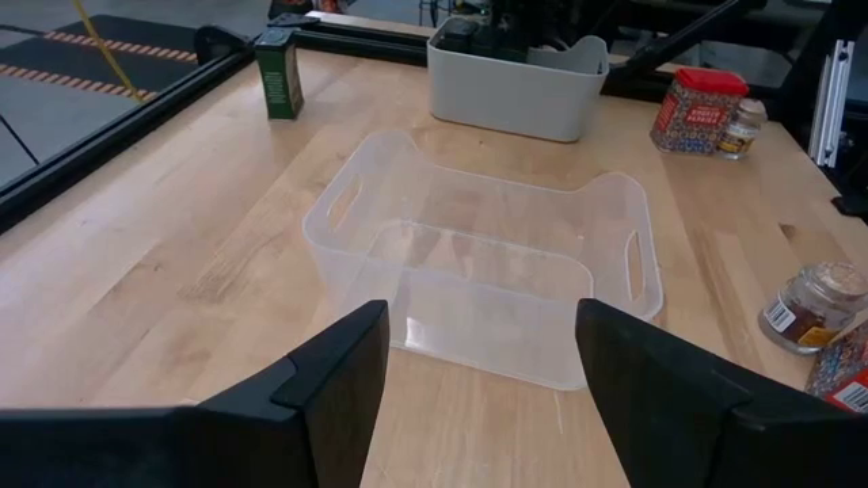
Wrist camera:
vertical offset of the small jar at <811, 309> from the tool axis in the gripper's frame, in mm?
down by 79
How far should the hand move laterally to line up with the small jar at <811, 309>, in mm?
right by 233
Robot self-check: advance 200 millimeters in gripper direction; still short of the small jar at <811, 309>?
no
